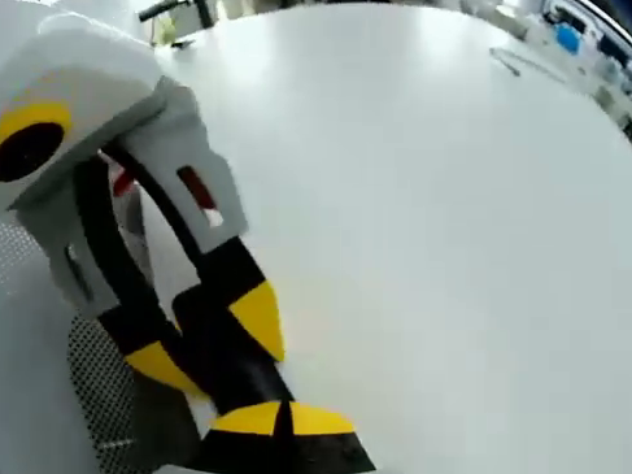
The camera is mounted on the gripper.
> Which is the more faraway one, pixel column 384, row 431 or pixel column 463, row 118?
Pixel column 463, row 118
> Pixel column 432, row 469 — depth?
0.098 m
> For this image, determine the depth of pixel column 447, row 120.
0.235 m
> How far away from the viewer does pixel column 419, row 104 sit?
0.247 m
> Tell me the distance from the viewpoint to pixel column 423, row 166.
0.201 m
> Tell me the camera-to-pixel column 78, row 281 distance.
0.075 m
